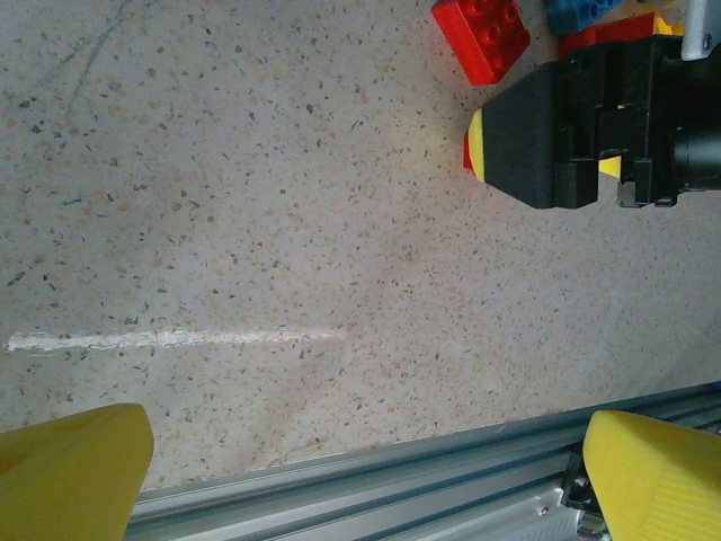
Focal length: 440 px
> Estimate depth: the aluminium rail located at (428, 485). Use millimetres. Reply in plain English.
The camera sees the aluminium rail located at (428, 485) at a depth of 328 millimetres.
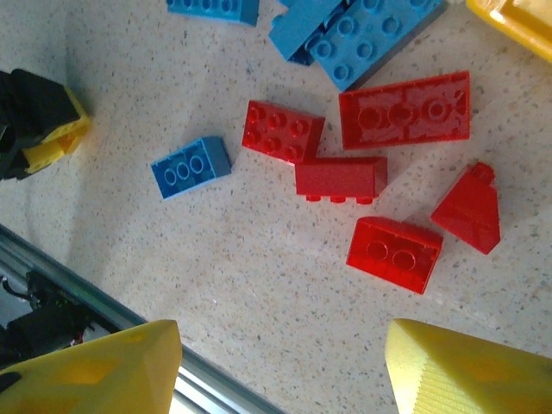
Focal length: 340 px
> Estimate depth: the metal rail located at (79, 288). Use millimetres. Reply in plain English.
The camera sees the metal rail located at (79, 288) at a depth of 448 millimetres.
